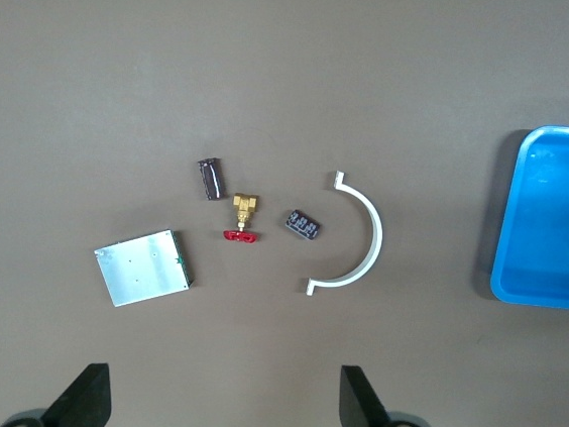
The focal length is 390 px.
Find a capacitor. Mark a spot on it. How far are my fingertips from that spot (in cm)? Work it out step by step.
Where the fingertips would meet: at (224, 387), depth ≈ 16.4 cm
Capacitor: at (213, 179), depth ≈ 59.2 cm
Forward = object depth - fingertip depth = 59.2 - 16.4 = 42.8 cm
Right of the fingertips ≈ -4.4 cm
Down from the fingertips ≈ -15.3 cm
Total distance = √(forward² + right² + down²) = √(42.8² + (-4.4)² + (-15.3)²) = 45.7 cm
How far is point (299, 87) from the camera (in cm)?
58.2
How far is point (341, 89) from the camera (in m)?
0.579
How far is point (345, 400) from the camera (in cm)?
14.5
